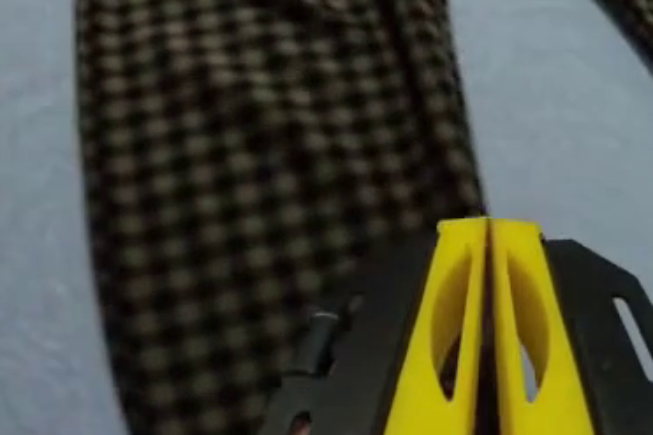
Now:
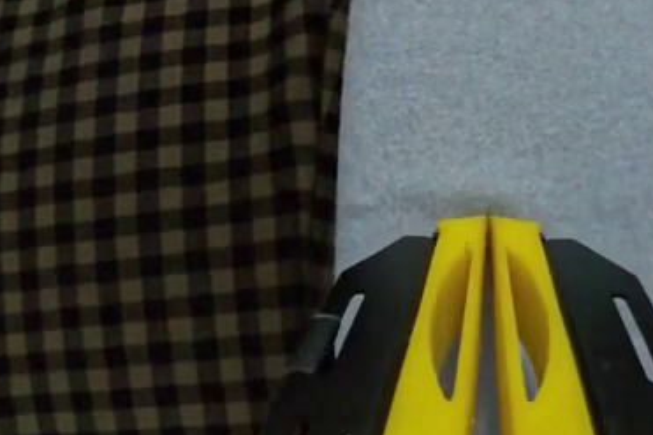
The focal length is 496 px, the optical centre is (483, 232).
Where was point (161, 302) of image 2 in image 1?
out of view
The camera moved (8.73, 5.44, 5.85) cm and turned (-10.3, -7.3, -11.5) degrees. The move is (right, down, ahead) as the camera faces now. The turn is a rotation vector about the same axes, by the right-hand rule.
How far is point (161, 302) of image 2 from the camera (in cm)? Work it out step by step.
Same point in image 1: out of view, so can't triangulate
Depth ~ 15.0 cm
